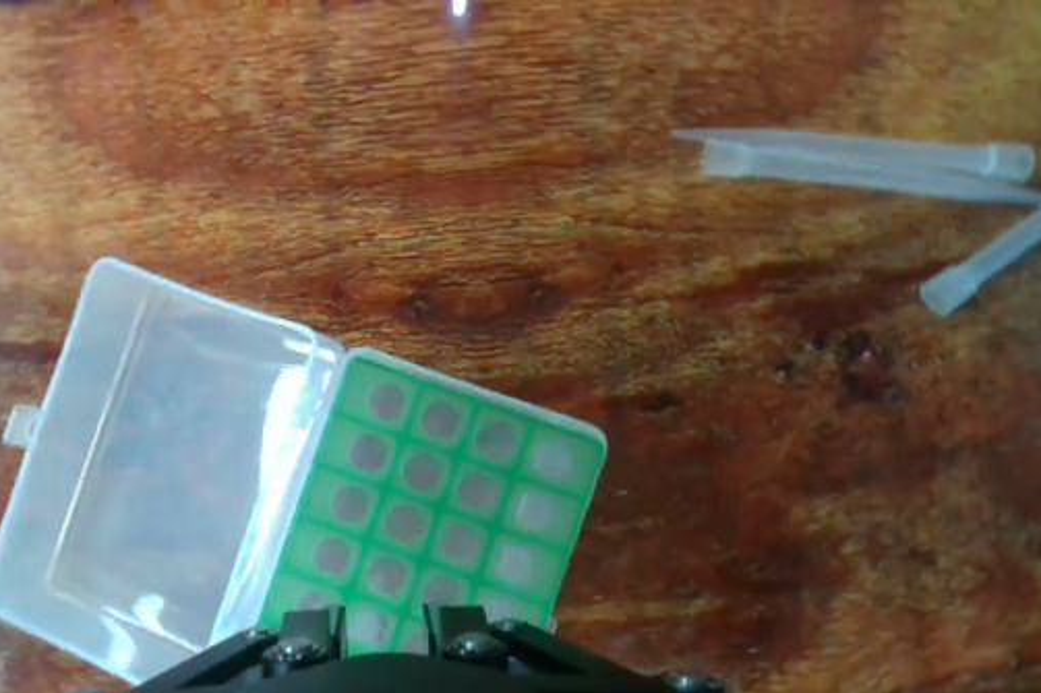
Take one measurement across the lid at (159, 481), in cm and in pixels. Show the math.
Real size ≈ 17.0 cm
Edges: (96, 662), (223, 303)
Size in pixels = √((223 - 96)² + (662 - 303)²) = 381 px
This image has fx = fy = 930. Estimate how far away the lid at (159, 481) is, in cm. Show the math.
Distance from the camera = focal length · real size / size in pixels = 930 · 17.0 / 381 = 41.5 cm
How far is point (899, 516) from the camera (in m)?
0.407
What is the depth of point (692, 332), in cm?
40.9
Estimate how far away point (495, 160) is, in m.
0.412
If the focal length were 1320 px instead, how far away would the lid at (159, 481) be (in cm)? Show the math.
Distance from the camera = focal length · real size / size in pixels = 1320 · 17.0 / 381 = 58.9 cm
